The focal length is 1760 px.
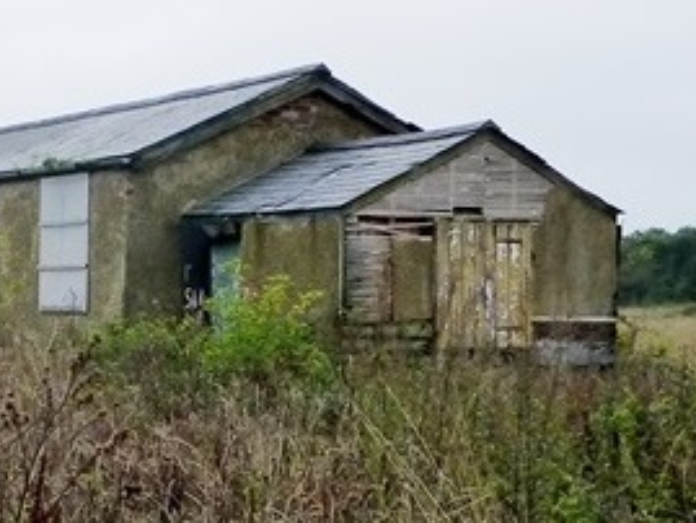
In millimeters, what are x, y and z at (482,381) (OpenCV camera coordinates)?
(771, 690, 10049)

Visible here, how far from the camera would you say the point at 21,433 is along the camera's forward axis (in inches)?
224

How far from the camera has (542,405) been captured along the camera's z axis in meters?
8.86

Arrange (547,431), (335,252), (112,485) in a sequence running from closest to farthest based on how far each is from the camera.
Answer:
(112,485) < (547,431) < (335,252)

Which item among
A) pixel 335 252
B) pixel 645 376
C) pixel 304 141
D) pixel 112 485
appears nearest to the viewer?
pixel 112 485

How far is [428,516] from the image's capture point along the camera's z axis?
19.7 feet

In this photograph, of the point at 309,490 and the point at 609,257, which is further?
the point at 609,257

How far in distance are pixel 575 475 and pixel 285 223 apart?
11.1 metres

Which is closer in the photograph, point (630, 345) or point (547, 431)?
point (547, 431)

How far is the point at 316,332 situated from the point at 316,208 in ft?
4.78

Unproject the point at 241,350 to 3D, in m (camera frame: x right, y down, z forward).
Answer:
(-0.80, 0.68, 13.48)

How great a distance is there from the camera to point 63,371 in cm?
991

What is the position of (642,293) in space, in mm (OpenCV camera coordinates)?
(11513, 1264, 68102)

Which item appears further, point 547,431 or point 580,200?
point 580,200

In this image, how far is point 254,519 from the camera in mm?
5775

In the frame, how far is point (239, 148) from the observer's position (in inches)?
791

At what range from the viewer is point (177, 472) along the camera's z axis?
23.1 feet

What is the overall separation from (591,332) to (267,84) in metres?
5.75

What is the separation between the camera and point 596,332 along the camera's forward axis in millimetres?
17027

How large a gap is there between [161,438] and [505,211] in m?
11.7

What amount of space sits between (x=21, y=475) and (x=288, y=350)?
7.72 metres

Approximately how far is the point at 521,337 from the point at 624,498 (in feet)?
37.8

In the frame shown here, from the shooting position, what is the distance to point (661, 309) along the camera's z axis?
189ft
